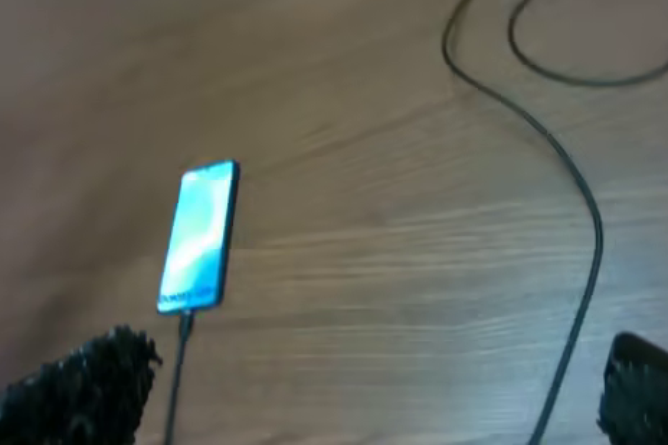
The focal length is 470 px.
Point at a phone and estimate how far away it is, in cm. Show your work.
Pixel: (205, 209)
Endpoints: (188, 310), (212, 164)
Apparent size = sqrt((212 - 188)^2 + (310 - 164)^2) = 148 px
Real size: about 15.9 cm
Distance from the camera = focal length * real size / apparent size = 470 * 15.9 / 148 = 50.5 cm
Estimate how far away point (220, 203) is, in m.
0.482
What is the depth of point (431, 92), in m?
0.449
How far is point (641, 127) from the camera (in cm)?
35.1
